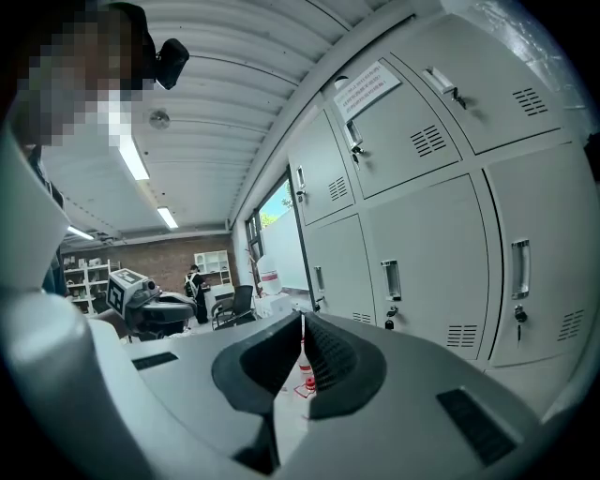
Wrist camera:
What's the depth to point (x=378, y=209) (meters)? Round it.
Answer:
around 0.35 m
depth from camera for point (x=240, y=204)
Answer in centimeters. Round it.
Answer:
around 325 cm
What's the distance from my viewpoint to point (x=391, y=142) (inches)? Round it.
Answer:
around 12 in
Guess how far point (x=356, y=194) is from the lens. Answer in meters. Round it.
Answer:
around 0.40 m
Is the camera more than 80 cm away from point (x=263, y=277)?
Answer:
yes
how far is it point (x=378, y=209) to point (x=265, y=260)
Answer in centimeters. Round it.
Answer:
around 155 cm
